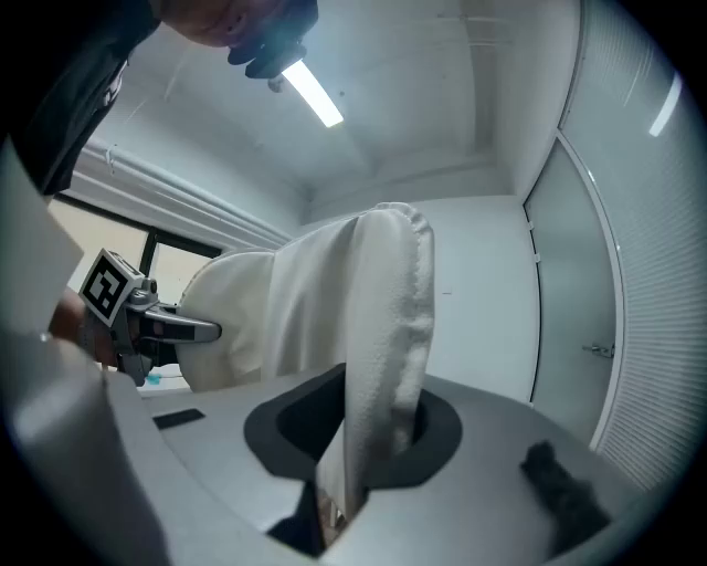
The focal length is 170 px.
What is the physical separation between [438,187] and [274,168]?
8.502 ft

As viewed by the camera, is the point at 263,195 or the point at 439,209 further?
the point at 263,195

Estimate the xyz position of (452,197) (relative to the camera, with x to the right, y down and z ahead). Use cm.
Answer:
(117.6, -102.7, 174.2)

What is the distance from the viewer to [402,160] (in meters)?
2.30

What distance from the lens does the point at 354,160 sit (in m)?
2.21

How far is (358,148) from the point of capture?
2.06 m

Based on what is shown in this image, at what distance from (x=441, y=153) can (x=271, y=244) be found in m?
2.98

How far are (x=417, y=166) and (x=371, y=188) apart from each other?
2.606 feet

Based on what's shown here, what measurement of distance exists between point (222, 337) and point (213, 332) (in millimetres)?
15

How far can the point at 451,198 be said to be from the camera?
174.4cm

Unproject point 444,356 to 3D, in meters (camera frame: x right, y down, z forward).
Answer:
(0.889, 0.753, 1.475)

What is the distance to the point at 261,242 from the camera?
2.22 metres

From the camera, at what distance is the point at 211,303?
0.580 ft

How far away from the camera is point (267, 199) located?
2.30 m

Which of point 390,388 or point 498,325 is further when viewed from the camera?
point 498,325

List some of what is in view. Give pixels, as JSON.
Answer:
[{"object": "cushion", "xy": [381, 332]}]

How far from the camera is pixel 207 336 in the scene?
6.38 inches

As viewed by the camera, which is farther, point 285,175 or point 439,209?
point 285,175
